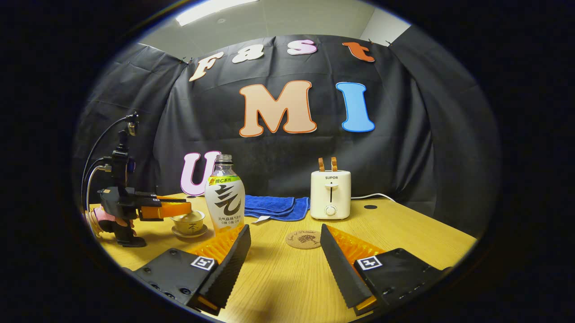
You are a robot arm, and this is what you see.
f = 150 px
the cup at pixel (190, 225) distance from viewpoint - 22.4 cm
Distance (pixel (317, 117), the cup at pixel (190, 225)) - 65.7 cm
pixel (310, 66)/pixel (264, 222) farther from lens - pixel (310, 66)
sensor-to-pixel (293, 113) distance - 64.3 cm
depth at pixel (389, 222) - 31.0 cm
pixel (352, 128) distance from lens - 59.0 cm
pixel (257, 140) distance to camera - 68.0 cm
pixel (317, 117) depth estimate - 62.7 cm
